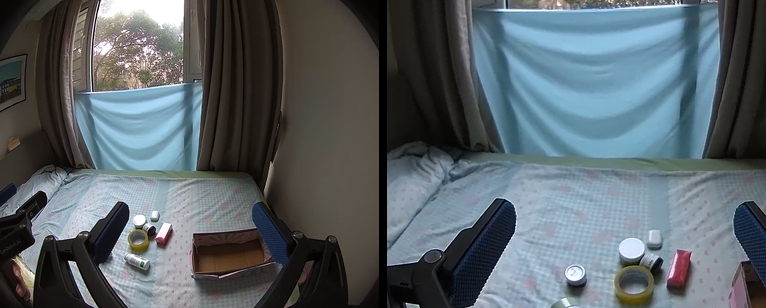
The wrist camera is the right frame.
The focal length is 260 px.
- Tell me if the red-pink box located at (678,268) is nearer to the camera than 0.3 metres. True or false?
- false
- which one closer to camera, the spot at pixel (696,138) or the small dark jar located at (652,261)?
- The small dark jar located at (652,261) sits closer.
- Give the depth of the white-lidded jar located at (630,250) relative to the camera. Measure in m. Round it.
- Estimated at 0.64 metres.
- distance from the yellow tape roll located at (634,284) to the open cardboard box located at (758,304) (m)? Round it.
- Around 0.33 metres, point to point.
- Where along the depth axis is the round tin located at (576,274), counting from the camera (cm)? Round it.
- It's about 62 centimetres away.
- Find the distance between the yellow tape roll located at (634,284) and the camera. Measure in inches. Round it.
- The depth is 24 inches.
